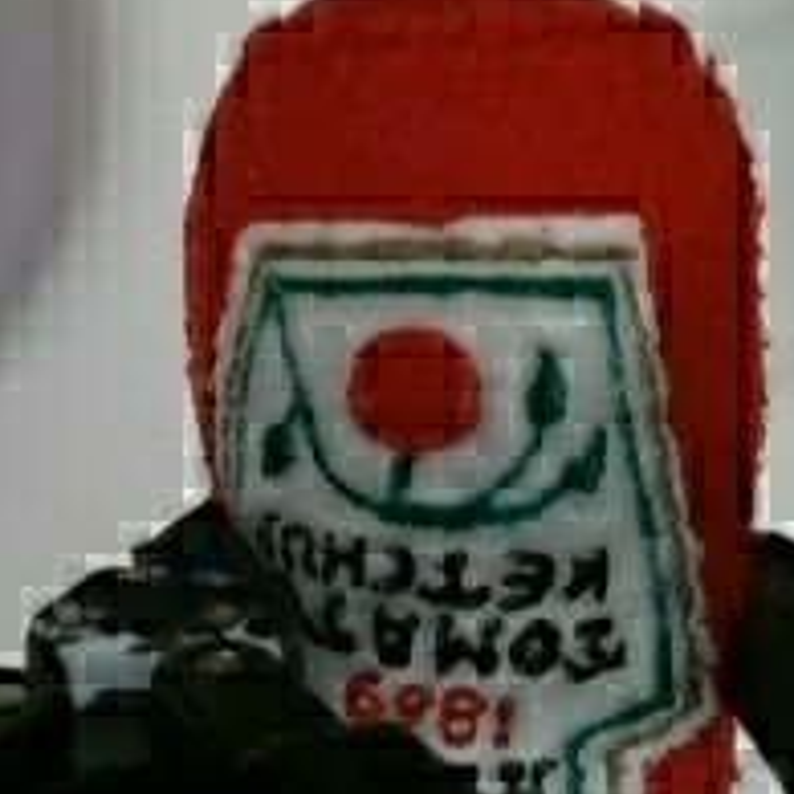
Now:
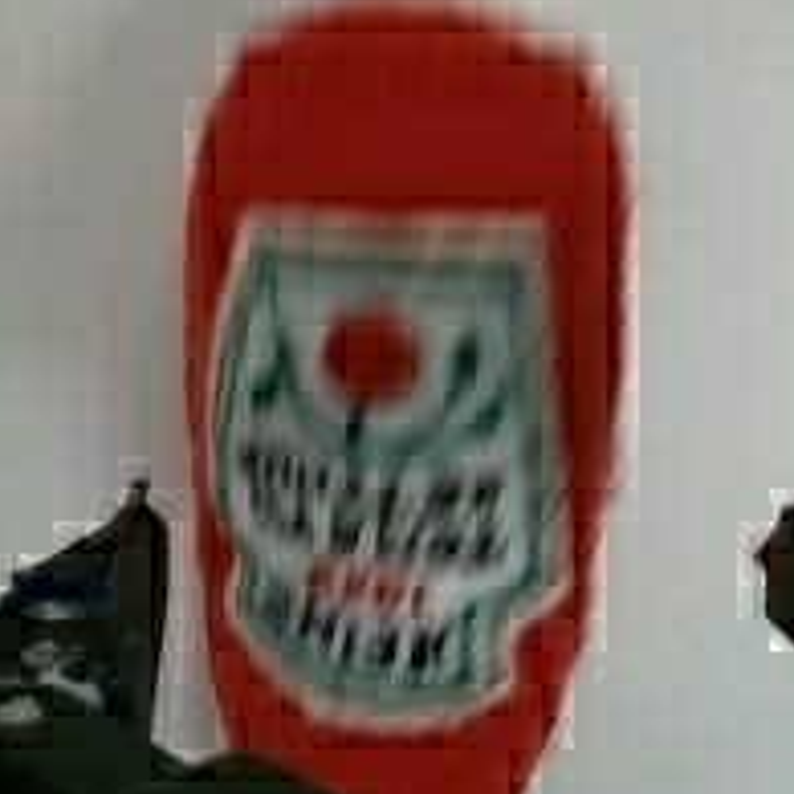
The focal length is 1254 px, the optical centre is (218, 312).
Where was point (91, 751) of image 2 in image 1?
on the gripper
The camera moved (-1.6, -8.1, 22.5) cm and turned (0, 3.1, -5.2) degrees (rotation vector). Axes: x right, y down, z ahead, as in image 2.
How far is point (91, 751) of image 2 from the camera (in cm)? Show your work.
Match in image 1: it moves with the camera, so can't triangulate
Depth by eye ~ 9.6 cm
